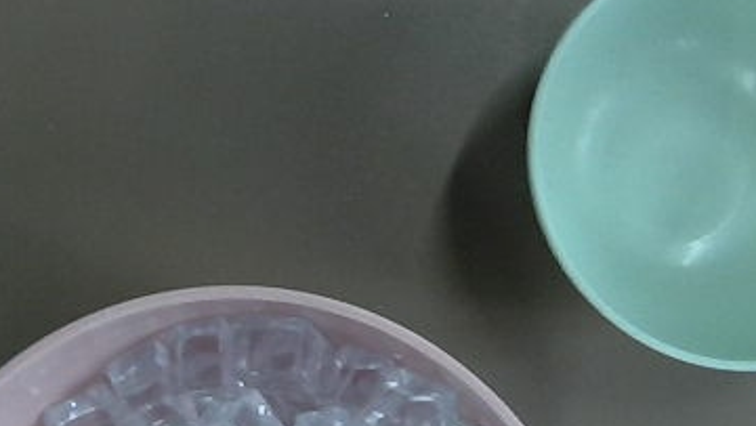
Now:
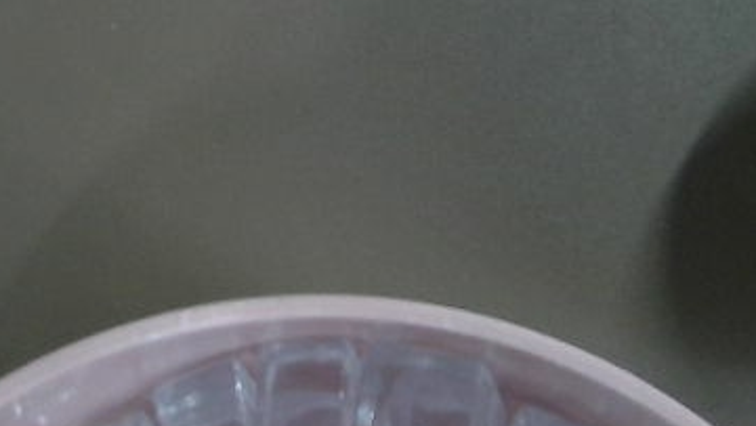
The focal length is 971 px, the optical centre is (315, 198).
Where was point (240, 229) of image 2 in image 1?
[156, 253]
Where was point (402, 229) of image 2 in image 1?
[266, 238]
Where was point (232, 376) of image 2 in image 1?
[154, 352]
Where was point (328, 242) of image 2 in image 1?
[217, 254]
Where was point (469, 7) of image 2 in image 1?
[293, 81]
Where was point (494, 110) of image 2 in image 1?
[319, 149]
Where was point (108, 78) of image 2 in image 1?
[51, 162]
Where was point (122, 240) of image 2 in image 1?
[76, 271]
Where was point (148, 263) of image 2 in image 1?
[96, 285]
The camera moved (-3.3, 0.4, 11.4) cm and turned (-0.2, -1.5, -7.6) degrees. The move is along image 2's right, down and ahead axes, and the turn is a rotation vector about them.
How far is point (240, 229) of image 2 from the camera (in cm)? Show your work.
Match in image 1: (156, 253)
Lens distortion: small
Corrected for the turn = (156, 253) rotated by (0.2, 1.5, 7.6) degrees = (176, 230)
Shift in x = 176 - 240 = -64 px
Pixels from centre = 176 - 315 = -139 px
Depth = (focal length * move right - pixels from centre * move ahead) / shift = (971 * (-3.3) - (-139) * 11.4) / (-64) = (-3204.3 - (-1584.6)) / (-64) = -1619.7 / (-64) = 25.3 cm
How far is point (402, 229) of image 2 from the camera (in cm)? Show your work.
Match in image 1: (266, 238)
Lens distortion: small
Corrected for the turn = (266, 238) rotated by (0.2, 1.5, 7.6) degrees = (287, 229)
Shift in x = 287 - 402 = -115 px
Pixels from centre = 287 - 315 = -28 px
Depth = (focal length * move right - pixels from centre * move ahead) / shift = (971 * (-3.3) - (-28) * 11.4) / (-115) = (-3204.3 - (-319.2)) / (-115) = -2885.1 / (-115) = 25.1 cm
